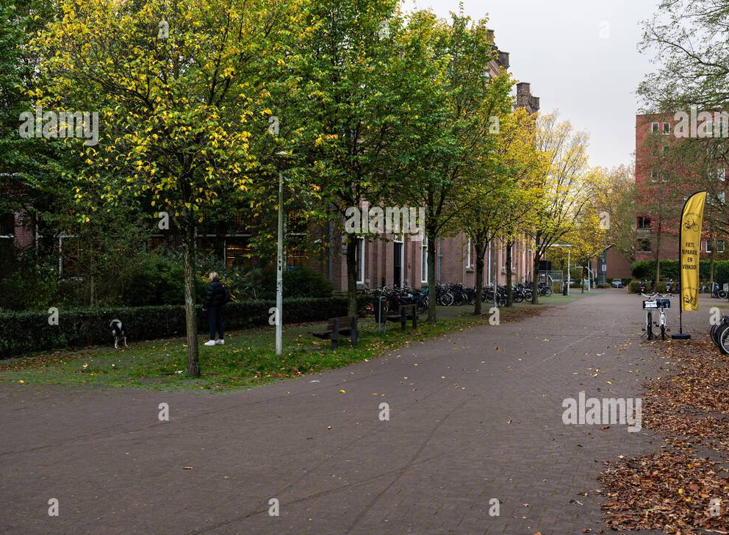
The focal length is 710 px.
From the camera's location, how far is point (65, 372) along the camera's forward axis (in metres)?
13.0

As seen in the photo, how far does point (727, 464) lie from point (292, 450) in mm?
4272

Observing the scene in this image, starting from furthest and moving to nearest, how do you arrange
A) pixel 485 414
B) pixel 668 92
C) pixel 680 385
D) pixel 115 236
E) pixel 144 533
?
pixel 668 92 → pixel 115 236 → pixel 680 385 → pixel 485 414 → pixel 144 533

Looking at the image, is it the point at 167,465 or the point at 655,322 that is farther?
the point at 655,322

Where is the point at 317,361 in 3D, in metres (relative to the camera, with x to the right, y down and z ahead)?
(-0.92, 1.86, 14.11)

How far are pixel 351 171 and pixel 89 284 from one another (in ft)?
26.2

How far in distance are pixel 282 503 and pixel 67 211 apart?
1599 cm

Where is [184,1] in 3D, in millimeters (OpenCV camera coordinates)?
(-3055, -4504, 11990)

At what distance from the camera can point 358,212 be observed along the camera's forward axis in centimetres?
1801

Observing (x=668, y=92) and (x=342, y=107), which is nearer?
(x=342, y=107)

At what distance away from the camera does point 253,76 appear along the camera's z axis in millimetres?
13446

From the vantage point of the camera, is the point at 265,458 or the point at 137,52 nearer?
the point at 265,458

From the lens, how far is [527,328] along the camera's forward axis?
23357mm

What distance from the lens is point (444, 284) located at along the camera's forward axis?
39.9m

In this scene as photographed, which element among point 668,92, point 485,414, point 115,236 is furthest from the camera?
point 668,92

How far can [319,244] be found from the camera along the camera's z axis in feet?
65.2

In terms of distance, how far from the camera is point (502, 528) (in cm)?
497

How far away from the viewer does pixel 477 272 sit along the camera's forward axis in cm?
3112

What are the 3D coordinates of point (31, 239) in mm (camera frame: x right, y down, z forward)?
(-14306, -1225, 30824)

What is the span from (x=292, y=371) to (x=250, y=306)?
29.2 ft

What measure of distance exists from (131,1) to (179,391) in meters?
7.26

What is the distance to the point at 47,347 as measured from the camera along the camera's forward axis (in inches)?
622

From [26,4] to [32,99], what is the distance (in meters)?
2.86
